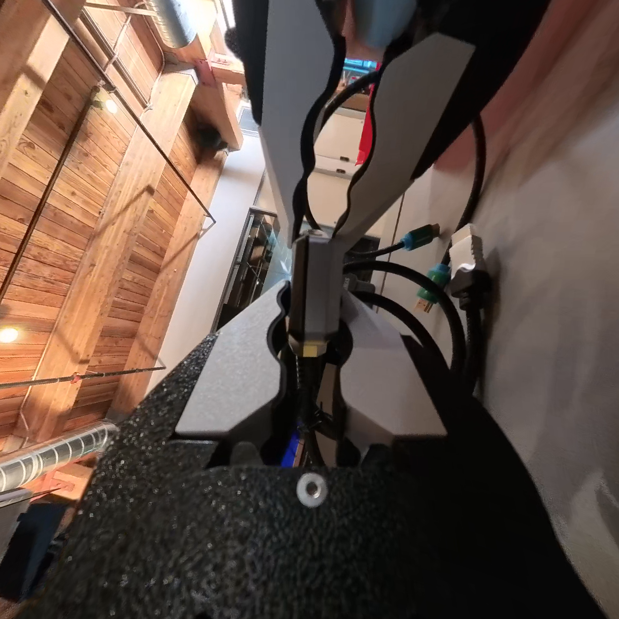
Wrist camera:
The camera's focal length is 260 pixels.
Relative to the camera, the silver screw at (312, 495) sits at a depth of 5 cm.
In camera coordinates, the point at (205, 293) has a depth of 407 cm.
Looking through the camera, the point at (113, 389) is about 369 cm away.
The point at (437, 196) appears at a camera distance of 30 cm.
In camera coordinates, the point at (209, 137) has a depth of 408 cm.
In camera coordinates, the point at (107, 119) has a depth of 265 cm.
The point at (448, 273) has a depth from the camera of 21 cm.
